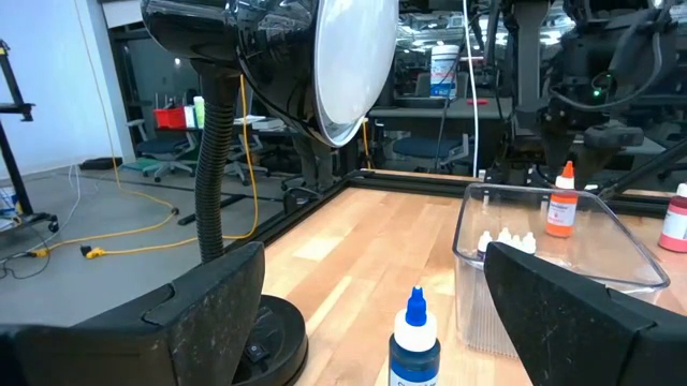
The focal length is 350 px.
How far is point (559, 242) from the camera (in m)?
0.466
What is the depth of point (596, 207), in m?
0.409
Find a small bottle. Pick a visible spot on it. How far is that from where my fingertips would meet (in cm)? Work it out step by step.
Where the fingertips would meet: at (378, 257), depth ~ 11.0 cm
Small bottle: at (413, 342), depth ~ 21.5 cm
Forward = object depth - fingertip depth = 21.5 - 11.0 = 10.5 cm
Right of the fingertips ~ 3.2 cm
Down from the fingertips ~ 7.1 cm
Straight-line distance = sqrt(forward**2 + right**2 + down**2) = sqrt(10.5**2 + 3.2**2 + 7.1**2) = 13.1 cm
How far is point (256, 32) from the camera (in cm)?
19.3
